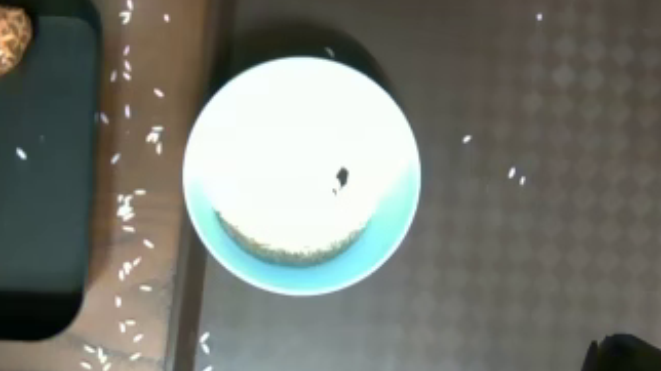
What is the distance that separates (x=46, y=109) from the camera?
36.4 cm

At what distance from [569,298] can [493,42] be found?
0.511 ft

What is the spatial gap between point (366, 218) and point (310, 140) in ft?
0.171

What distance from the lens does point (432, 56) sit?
394 millimetres

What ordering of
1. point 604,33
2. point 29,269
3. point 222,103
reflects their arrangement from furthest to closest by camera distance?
1. point 604,33
2. point 29,269
3. point 222,103

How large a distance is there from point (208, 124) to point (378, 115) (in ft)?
0.288

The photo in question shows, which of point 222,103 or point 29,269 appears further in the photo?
point 29,269

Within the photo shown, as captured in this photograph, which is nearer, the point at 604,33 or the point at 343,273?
the point at 343,273

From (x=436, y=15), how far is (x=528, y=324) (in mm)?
188

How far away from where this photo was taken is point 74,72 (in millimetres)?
366

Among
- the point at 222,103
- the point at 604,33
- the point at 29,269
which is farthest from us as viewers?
the point at 604,33

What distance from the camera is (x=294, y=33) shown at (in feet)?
1.256

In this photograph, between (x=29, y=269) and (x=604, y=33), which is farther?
(x=604, y=33)

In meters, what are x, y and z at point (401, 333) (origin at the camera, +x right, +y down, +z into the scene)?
(0.039, 0.083, 0.392)

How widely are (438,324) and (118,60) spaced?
23.8cm

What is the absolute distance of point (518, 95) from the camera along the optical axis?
1.313ft

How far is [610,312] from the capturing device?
408mm

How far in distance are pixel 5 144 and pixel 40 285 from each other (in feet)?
0.269

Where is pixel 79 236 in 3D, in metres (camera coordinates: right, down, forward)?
(-0.141, 0.029, 0.367)

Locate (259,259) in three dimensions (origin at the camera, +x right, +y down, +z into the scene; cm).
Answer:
(-3.9, 3.9, 36.2)

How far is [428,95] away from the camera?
393 mm

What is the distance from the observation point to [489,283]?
0.398 m

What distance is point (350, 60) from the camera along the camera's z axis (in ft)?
1.270
